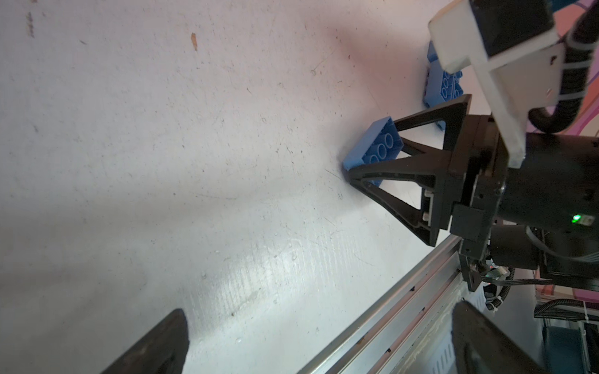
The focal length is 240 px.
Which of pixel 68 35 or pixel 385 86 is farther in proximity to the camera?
pixel 385 86

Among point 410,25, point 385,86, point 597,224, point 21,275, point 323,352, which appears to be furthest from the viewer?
point 410,25

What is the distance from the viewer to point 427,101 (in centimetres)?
31.7

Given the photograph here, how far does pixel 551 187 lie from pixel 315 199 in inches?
5.74

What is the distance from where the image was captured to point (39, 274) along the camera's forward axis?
0.105 metres

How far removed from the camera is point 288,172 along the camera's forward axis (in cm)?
18.3

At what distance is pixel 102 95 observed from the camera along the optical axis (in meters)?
0.122

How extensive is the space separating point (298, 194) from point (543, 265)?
0.369 meters

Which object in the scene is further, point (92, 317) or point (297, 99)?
point (297, 99)

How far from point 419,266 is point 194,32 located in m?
0.306

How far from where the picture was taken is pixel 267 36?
0.182m

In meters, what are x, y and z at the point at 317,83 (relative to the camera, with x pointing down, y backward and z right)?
(-0.083, -0.209, 0.016)

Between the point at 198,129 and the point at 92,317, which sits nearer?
the point at 92,317

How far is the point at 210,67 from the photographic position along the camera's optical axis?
0.154 meters

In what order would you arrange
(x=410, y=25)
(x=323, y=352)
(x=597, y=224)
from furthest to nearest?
(x=410, y=25) → (x=323, y=352) → (x=597, y=224)

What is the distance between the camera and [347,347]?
0.672 feet

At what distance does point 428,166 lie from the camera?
0.512 feet

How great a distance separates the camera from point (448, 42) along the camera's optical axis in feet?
0.409

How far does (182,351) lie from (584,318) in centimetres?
84.0

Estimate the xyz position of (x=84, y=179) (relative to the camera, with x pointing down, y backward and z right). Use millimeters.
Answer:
(-3, -116, -98)

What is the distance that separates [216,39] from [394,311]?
27.4cm

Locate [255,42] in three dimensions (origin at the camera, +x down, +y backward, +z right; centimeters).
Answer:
(-9.7, -17.5, -3.1)

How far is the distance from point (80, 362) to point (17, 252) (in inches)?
2.00
